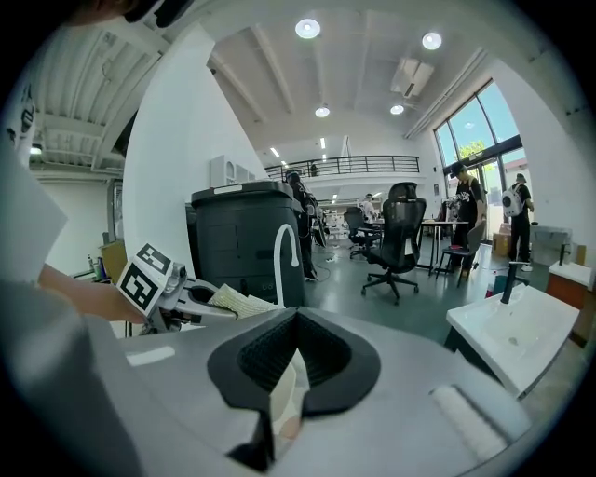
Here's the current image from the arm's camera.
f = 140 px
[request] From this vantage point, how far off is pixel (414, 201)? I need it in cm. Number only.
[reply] 101
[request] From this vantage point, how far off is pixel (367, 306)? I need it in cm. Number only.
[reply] 123
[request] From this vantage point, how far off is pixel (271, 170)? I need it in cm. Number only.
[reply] 567
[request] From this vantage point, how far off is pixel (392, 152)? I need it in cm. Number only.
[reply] 478
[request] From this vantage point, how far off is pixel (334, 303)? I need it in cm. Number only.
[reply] 139
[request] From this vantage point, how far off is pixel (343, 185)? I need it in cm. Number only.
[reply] 558
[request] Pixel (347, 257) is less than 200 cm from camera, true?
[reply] No.
